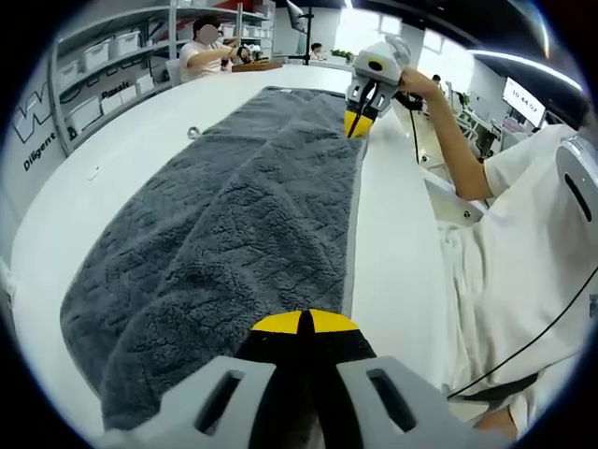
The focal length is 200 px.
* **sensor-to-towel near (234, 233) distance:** 6.1in.
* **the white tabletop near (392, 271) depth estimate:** 5.9in.
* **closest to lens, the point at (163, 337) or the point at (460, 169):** The point at (163, 337).
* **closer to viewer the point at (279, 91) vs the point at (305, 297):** The point at (305, 297).
